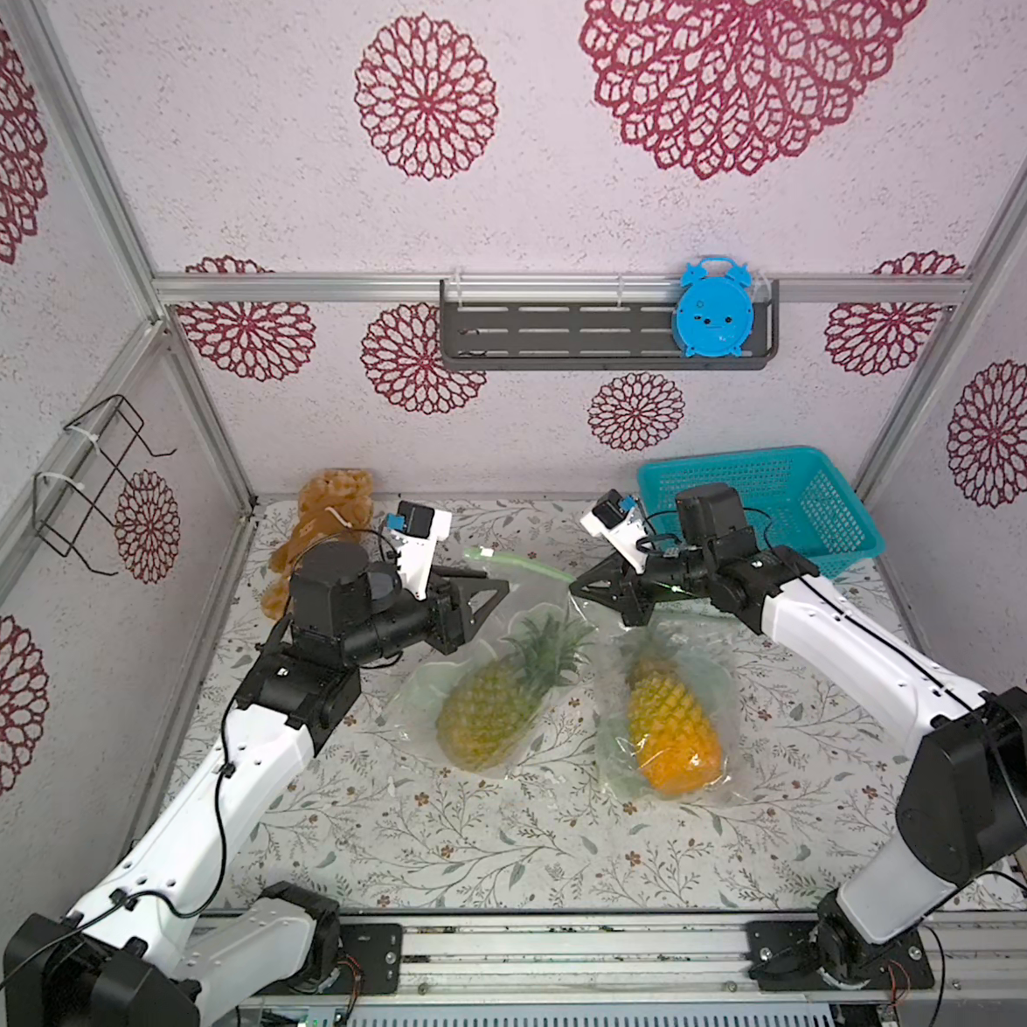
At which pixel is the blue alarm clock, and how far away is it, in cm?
(713, 312), 90.2 cm
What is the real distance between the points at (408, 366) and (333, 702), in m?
0.683
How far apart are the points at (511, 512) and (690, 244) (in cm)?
53.4
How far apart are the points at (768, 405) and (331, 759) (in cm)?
91.4
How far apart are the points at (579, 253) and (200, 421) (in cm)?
68.1
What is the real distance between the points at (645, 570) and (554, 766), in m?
0.341
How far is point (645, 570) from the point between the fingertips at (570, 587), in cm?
11.0
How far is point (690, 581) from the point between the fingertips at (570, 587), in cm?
15.3
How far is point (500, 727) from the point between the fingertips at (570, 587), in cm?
19.9
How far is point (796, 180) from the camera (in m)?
0.850
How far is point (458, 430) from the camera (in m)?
1.163
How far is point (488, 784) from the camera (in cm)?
88.6
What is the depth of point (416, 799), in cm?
87.8
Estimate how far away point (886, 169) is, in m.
0.843
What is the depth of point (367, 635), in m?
0.609
